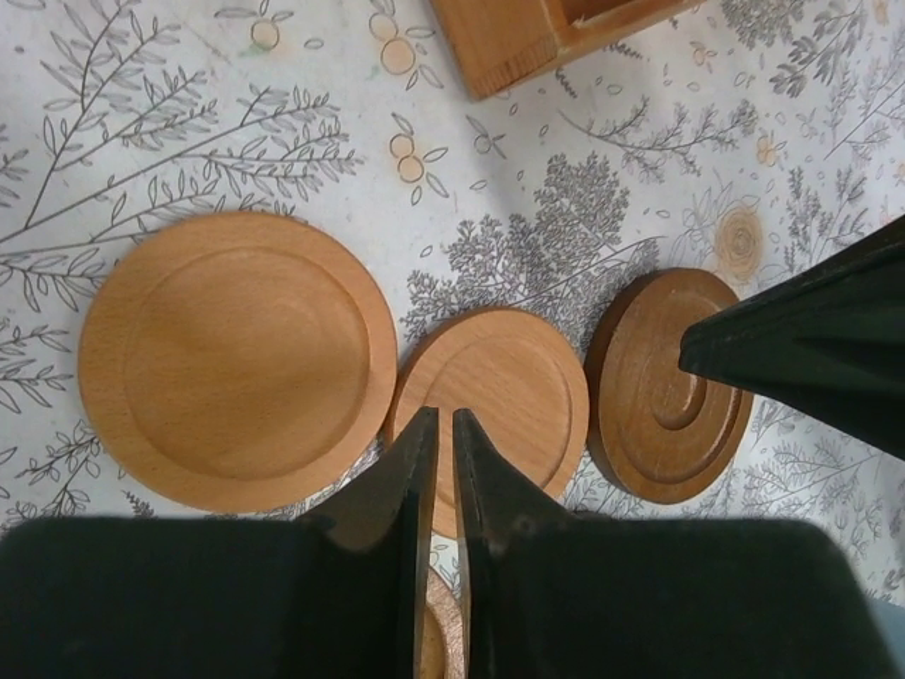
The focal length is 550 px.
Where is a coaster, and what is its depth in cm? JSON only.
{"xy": [236, 352], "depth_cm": 16.0}
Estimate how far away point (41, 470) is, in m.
0.14
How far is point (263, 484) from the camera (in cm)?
16.6
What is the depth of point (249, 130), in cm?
16.2
